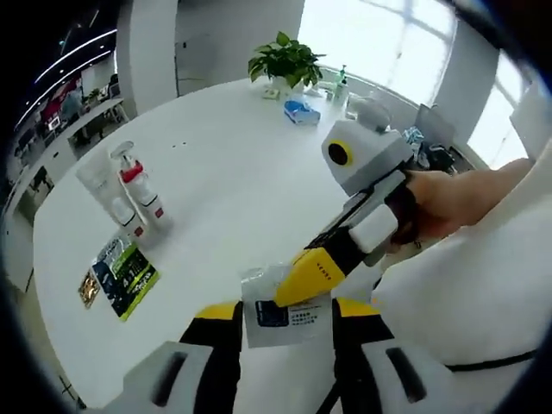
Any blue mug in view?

No

Seen from the camera, which is farther off, pixel <387, 160> or pixel <290, 76>? Reply in plain English.

Looking at pixel <387, 160> and pixel <290, 76>, the one further back is pixel <290, 76>.

Depth estimate for pixel <179, 250>, please. Reply in plain English.

The depth of pixel <179, 250> is 266 mm.

What's the distance to the round white table located at <241, 190> from the camera position? Reply in plain English.

From the viewpoint of this photo, the round white table located at <241, 190> is 363 mm away.

How far apart are the white pump bottle located at <139, 192> and pixel <182, 185> in real space, point to point? Reply in plain English.

The straight-line distance between the white pump bottle located at <139, 192> and pixel <182, 185> is 153 mm.

Can you see the blue pack?

Yes

